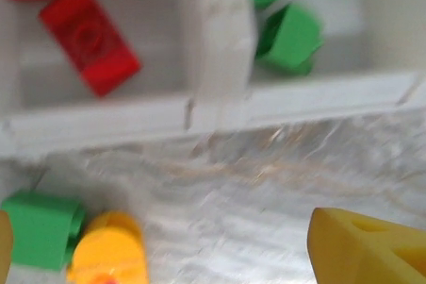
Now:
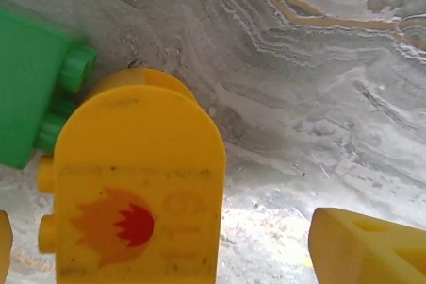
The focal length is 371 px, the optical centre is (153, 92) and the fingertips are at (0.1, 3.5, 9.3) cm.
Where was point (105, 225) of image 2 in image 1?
out of view
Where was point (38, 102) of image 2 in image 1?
[62, 245]
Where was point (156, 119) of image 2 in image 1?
[111, 241]
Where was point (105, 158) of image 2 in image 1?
[93, 261]
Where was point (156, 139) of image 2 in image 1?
[113, 249]
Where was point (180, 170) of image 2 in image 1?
[125, 261]
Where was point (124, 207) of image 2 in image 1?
[105, 280]
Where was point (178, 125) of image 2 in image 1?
[121, 242]
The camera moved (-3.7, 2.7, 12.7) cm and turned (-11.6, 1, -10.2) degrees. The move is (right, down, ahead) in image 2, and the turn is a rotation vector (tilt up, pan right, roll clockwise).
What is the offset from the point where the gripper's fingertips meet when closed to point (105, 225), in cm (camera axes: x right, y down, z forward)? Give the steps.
In image 1: out of view, so can't triangulate
Depth by eye ≈ 8.4 cm
Right of the camera = (x - centre x) · depth / focal length = (105 - 153) · 8.4 / 371 = -1.1 cm
Down from the camera = (y - centre y) · depth / focal length = (225 - 92) · 8.4 / 371 = 3.0 cm
Offset = (right, down, depth) - fingertips = (-1.1, 3.0, 8.4) - (0.1, 3.5, 9.3) = (-1.2, -0.5, -0.9) cm
Between the fingers? yes
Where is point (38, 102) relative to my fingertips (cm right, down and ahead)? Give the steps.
In image 1: (62, 245)
Lens distortion: small
With the camera's turn undone = (62, 245) rotated by (11.6, -1, 10.2) degrees = (42, 146)
Disparity in y = 146 - 102 = 44 px
Pixels from centre = 146 - 92 = 54 px
Depth = (focal length · move down - pixels from centre · move ahead) / disparity = (371 · 2.7 - 54 · 12.7) / 44 = (1001.7 - 685.8) / 44 = 315.9 / 44 = 7.2 cm
Right of the camera = (x - centre x) · depth / focal length = (38 - 153) · 7.2 / 371 = -2.2 cm
Down from the camera = (y - centre y) · depth / focal length = (102 - 92) · 7.2 / 371 = 0.2 cm
Offset = (right, down, depth) - fingertips = (-2.2, 0.2, 7.2) - (0.1, 3.5, 9.3) = (-2.3, -3.3, -2.1) cm
Between the fingers? no
